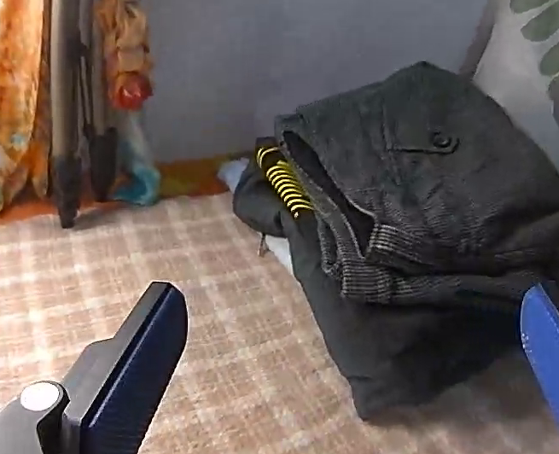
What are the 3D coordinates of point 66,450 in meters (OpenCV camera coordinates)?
(-0.034, 0.036, 0.073)

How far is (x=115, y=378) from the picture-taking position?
0.287ft

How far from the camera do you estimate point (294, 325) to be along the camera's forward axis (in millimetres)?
411

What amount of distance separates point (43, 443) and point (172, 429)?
27.2 centimetres

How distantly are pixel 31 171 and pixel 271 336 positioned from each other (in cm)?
26.4

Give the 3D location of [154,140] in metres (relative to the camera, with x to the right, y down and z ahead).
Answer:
(-0.134, -0.088, 0.539)

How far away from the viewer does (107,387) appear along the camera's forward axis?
3.35 inches

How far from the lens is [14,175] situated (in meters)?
0.45

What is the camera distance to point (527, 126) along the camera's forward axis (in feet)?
1.97

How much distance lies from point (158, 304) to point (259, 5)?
0.45m

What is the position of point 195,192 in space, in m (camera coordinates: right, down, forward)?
(-0.085, -0.033, 0.524)

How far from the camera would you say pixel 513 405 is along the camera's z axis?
1.204 feet

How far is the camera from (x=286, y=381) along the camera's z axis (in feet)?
1.21

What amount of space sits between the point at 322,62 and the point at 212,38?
0.465ft

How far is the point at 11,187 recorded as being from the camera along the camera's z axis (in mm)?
454

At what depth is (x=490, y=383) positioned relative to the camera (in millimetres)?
383

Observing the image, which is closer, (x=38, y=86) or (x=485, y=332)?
(x=485, y=332)

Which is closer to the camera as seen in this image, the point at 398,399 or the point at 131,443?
the point at 131,443

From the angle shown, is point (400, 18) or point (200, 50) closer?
point (200, 50)

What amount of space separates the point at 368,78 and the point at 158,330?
570mm

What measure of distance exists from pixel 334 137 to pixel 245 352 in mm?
190

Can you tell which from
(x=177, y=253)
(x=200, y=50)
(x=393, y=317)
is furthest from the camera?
(x=200, y=50)

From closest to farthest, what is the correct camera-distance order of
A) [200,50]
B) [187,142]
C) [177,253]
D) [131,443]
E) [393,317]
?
1. [131,443]
2. [393,317]
3. [177,253]
4. [200,50]
5. [187,142]
